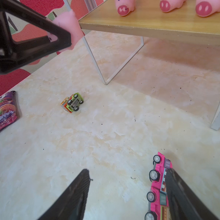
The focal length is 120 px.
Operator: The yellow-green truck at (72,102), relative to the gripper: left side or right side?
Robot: left
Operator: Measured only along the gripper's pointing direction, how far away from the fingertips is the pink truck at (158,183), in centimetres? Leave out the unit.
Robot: 5.0
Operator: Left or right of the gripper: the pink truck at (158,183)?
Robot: right
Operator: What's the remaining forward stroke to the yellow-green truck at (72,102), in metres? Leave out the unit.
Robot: 0.232
